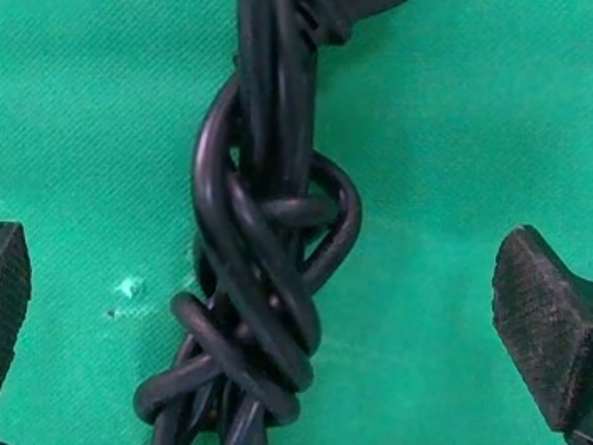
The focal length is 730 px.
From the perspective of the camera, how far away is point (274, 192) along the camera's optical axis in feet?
0.532

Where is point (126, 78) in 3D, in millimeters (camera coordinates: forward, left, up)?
(188, 45, 38)

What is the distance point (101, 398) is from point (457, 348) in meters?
0.100

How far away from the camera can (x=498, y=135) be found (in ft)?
0.638

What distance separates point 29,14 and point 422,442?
158 millimetres

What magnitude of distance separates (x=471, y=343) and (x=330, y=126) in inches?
2.78

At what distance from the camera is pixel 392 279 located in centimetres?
20.1

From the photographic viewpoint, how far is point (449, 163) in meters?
0.195

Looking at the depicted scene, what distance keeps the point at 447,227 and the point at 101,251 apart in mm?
93

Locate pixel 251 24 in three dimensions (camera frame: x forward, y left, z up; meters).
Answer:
(0.151, 0.010, 0.041)

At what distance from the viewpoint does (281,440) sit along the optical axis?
0.683ft

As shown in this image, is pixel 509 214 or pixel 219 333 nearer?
pixel 219 333

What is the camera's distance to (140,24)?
0.185 m

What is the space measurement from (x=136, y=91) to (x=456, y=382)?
0.384 ft

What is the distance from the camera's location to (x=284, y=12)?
0.151 m

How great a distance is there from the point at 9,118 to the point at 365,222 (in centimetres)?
9.9

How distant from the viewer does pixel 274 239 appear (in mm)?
155

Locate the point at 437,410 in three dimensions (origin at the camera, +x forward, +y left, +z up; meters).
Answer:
(0.208, -0.038, -0.052)

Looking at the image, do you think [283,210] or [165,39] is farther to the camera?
[165,39]

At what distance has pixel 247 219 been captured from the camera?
15.2 cm

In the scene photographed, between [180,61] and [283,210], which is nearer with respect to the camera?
[283,210]
